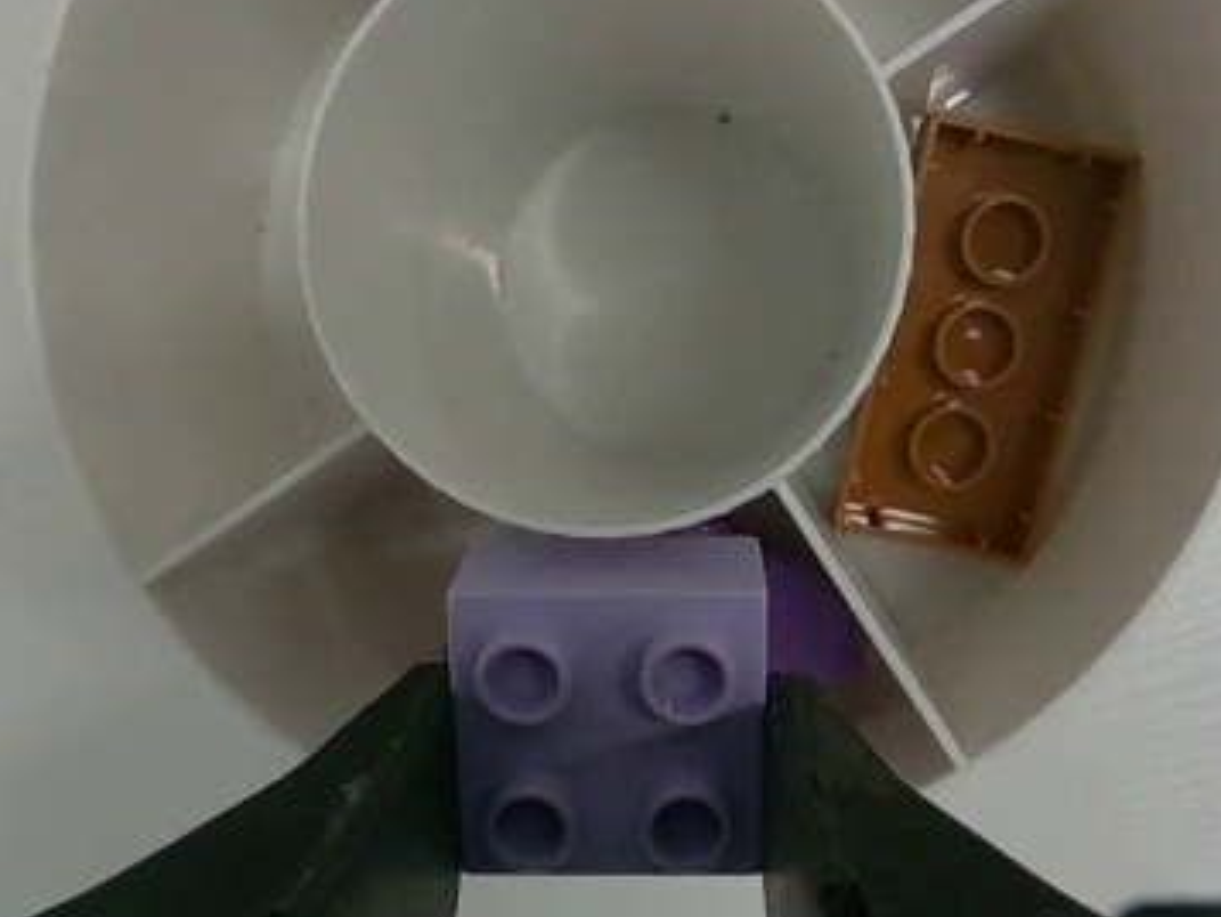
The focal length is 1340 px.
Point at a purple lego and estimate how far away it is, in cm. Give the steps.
Location: (603, 655)
Opposite edges: (456, 704), (760, 704)
Span in the image = 760 − 456 = 304 px
True span ≈ 3.1 cm
Depth = focal length × true span ÷ span in the image = 1340 × 3.1 ÷ 304 = 13.7 cm
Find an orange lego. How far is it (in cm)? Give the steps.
Location: (969, 405)
Opposite edges: (937, 546), (1031, 135)
Span in the image = √((1031 − 937)² + (546 − 135)²) = 422 px
True span ≈ 6.2 cm
Depth = focal length × true span ÷ span in the image = 1340 × 6.2 ÷ 422 = 19.7 cm
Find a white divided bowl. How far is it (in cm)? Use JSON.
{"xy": [398, 200], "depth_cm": 15.8}
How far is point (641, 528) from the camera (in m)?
0.131
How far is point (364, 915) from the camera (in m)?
0.100
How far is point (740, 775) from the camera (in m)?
0.136
